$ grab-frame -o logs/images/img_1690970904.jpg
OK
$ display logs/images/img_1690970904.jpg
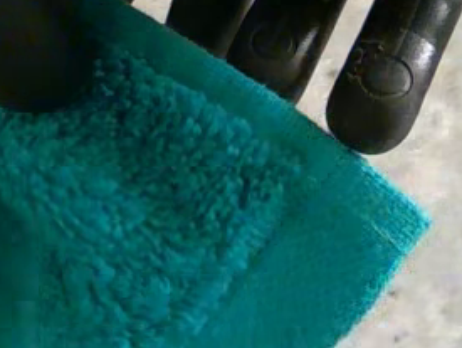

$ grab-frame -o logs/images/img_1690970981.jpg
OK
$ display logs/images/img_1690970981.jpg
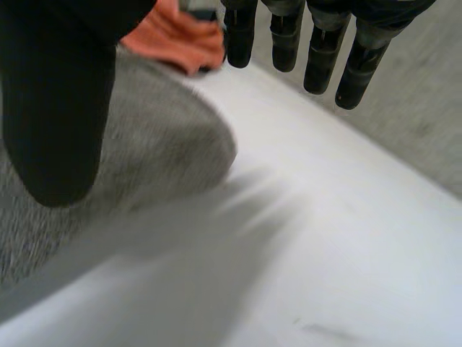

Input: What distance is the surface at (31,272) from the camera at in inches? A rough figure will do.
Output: 5
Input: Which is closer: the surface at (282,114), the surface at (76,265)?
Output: surface at (76,265)
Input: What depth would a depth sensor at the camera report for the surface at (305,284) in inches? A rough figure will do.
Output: 8
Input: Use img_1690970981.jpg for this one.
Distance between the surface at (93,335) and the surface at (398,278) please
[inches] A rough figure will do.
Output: 10
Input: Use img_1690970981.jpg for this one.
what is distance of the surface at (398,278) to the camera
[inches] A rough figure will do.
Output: 10
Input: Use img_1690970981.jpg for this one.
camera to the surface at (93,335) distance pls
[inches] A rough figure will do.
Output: 5
